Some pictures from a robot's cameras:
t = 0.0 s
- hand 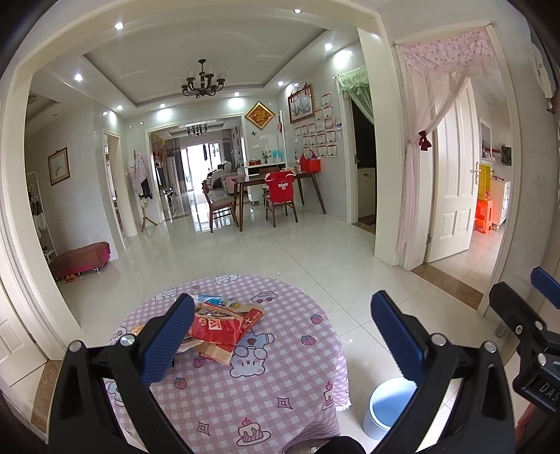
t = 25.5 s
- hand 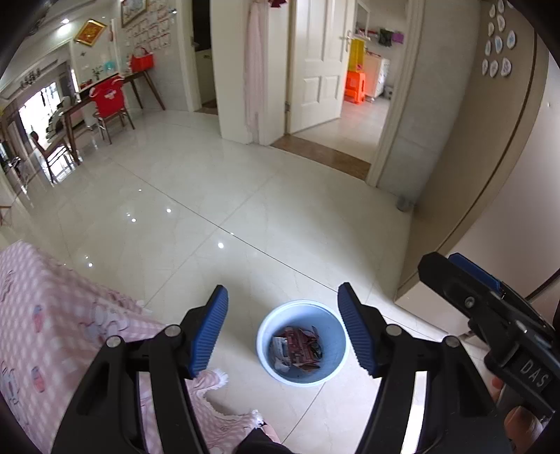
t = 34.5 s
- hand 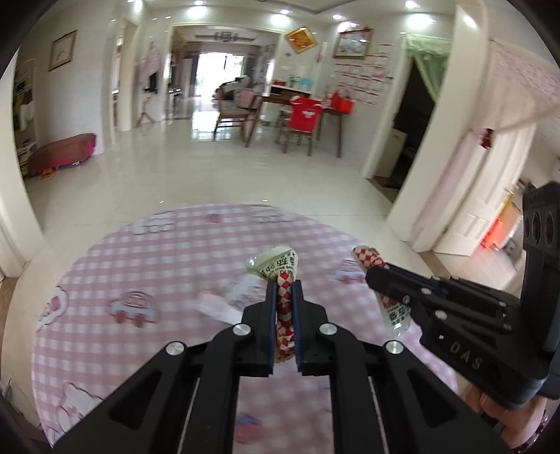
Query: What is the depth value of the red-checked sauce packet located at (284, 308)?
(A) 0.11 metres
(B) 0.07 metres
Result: A
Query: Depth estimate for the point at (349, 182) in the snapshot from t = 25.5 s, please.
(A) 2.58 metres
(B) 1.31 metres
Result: B
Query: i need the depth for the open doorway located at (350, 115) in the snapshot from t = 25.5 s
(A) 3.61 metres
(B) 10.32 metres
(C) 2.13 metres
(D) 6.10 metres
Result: C
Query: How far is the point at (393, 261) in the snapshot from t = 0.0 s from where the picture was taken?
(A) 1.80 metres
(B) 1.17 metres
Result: A
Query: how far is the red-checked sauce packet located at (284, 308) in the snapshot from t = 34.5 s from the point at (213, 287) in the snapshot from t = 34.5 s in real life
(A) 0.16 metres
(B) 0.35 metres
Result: A
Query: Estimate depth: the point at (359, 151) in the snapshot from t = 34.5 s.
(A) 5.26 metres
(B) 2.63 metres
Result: B
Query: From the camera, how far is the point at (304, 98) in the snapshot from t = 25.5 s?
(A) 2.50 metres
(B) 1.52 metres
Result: B
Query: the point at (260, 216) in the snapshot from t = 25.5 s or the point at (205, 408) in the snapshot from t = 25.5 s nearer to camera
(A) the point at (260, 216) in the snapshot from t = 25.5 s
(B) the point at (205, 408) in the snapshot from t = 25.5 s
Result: B
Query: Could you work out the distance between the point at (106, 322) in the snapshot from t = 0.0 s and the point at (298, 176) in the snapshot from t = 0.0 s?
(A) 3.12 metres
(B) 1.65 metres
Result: A
